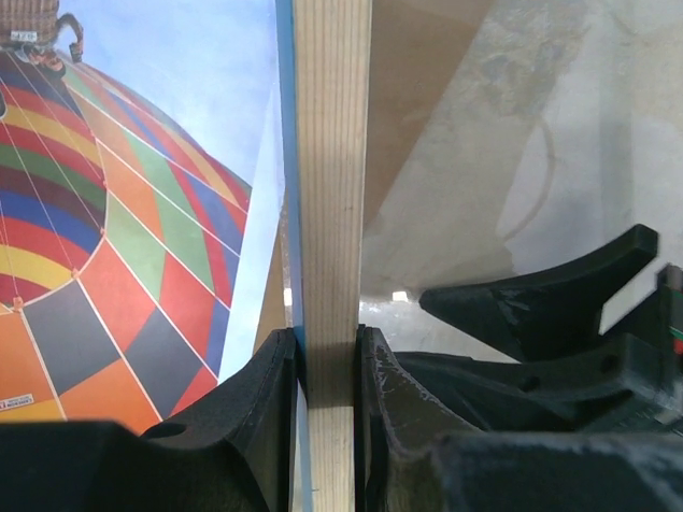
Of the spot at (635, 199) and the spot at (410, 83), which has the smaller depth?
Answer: the spot at (410, 83)
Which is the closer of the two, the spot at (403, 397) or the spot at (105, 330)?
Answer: the spot at (403, 397)
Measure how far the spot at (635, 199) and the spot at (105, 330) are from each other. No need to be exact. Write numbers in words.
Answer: thirty-three centimetres
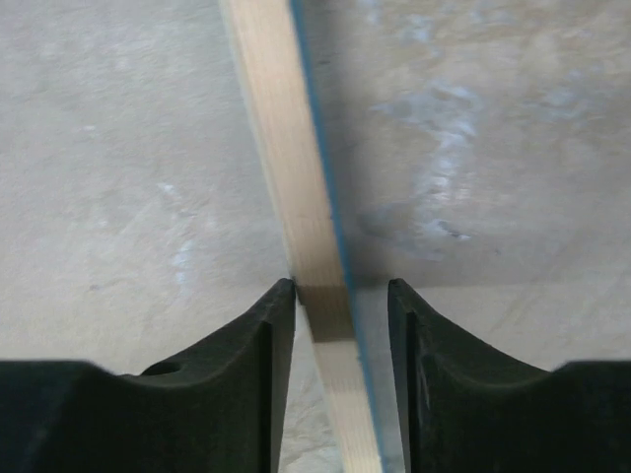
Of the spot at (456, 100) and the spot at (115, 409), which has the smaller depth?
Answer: the spot at (115, 409)
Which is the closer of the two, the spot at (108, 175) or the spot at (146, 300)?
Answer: the spot at (108, 175)
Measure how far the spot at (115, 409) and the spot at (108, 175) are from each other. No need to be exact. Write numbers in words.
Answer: twelve centimetres
